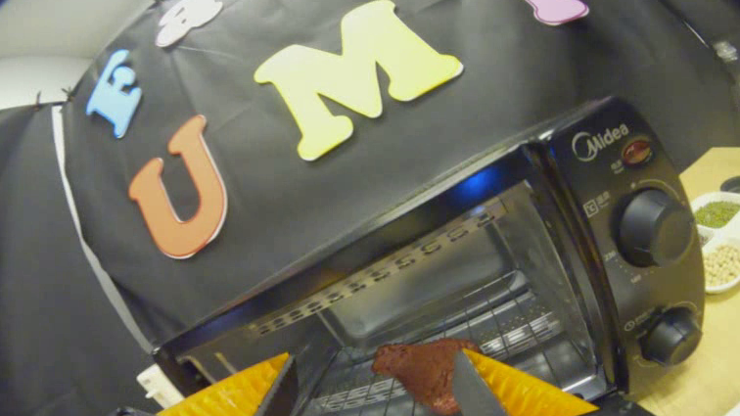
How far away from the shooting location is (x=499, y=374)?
10.7 cm

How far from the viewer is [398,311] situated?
37.7cm

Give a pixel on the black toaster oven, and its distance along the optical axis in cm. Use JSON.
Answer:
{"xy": [623, 199], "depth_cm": 10.2}

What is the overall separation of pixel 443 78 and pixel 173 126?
25.04 inches

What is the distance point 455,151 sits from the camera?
528mm

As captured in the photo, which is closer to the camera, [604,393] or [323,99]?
[604,393]

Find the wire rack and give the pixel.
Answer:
(368, 405)

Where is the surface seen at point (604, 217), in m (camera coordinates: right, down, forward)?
(0.099, 0.002, 0.106)

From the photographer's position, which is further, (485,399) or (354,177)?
(354,177)

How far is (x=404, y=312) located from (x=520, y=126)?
0.410 meters

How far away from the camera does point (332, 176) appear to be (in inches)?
22.76

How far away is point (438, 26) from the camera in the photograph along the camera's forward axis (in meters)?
0.533

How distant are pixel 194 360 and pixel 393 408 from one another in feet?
0.539

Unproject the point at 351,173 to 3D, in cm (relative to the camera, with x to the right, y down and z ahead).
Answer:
(-3.3, -7.2, 57.0)

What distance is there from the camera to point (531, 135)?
119 mm

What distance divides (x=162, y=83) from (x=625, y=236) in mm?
974

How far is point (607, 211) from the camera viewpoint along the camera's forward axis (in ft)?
0.345

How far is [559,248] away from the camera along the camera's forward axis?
0.129 m

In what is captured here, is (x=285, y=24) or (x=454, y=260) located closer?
(x=454, y=260)
